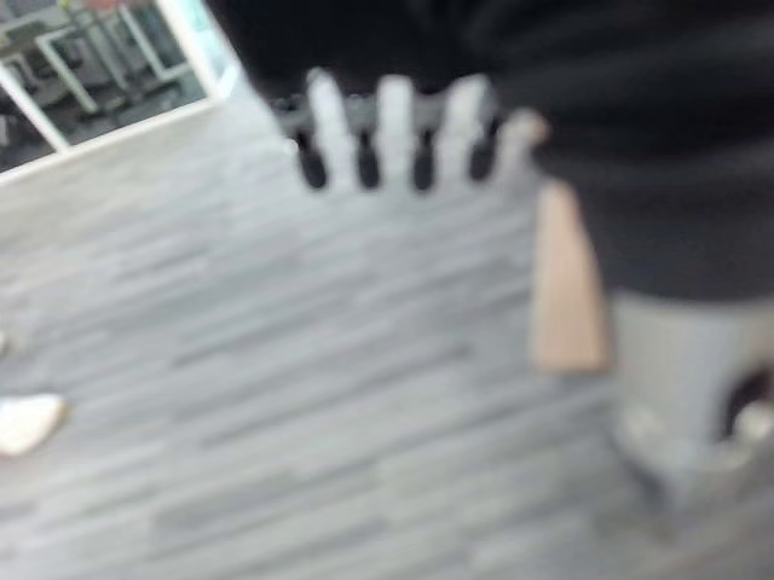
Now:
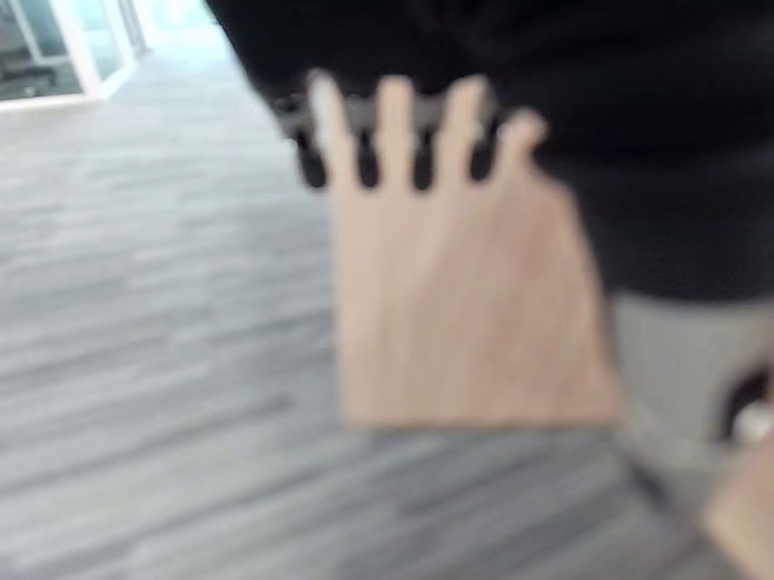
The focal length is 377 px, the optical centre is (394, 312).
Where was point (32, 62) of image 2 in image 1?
[157, 78]
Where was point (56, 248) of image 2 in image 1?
[238, 238]
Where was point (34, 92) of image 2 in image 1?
[170, 104]
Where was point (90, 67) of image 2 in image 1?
[208, 68]
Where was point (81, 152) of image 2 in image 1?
[227, 152]
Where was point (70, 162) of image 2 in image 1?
[221, 162]
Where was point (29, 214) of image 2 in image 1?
[207, 213]
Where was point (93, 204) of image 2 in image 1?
[253, 196]
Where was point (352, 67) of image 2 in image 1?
on the gripper
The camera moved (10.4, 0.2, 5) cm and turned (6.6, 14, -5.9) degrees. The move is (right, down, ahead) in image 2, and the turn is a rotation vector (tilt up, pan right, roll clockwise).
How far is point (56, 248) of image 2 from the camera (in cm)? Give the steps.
In image 1: (238, 238)
Lens distortion: small
Without the rotation = (238, 238) rotated by (-6.6, -14, 5.9) degrees = (128, 252)
Disparity in x = 128 - 56 = 72 px
Pixels from centre = 128 - 394 = -266 px
Depth = (focal length * move right - pixels from centre * move ahead) / disparity = (377 * 10.4 - (-266) * 5) / 72 = (3920.8 - (-1330)) / 72 = 5250.8 / 72 = 72.9 cm
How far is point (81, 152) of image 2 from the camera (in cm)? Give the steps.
In image 1: (227, 152)
Lens distortion: small
Without the rotation = (227, 152) rotated by (-6.6, -14, 5.9) degrees = (131, 159)
Disparity in x = 131 - 81 = 50 px
Pixels from centre = 131 - 394 = -263 px
Depth = (focal length * move right - pixels from centre * move ahead) / disparity = (377 * 10.4 - (-263) * 5) / 50 = (3920.8 - (-1315)) / 50 = 5235.8 / 50 = 104.7 cm
